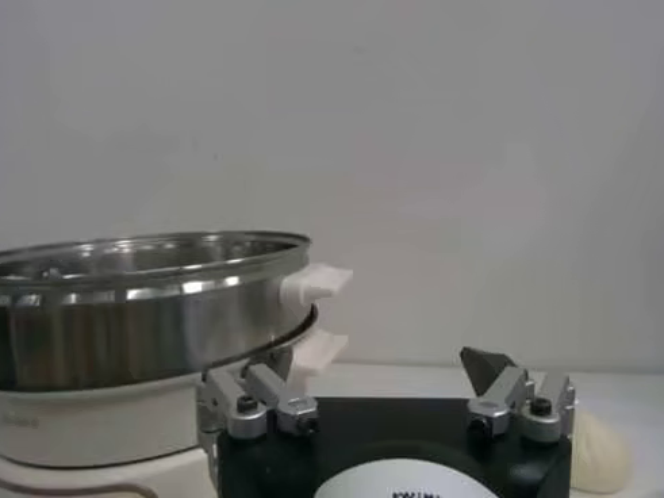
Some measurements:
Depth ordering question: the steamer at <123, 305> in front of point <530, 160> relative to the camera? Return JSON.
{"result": true}
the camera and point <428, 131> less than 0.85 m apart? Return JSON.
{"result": true}
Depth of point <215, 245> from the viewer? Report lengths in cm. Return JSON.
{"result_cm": 54}
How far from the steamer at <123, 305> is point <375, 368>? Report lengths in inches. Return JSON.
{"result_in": 18}
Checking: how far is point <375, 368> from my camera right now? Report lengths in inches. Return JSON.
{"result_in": 26}
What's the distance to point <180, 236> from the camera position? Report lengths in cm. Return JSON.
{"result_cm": 55}
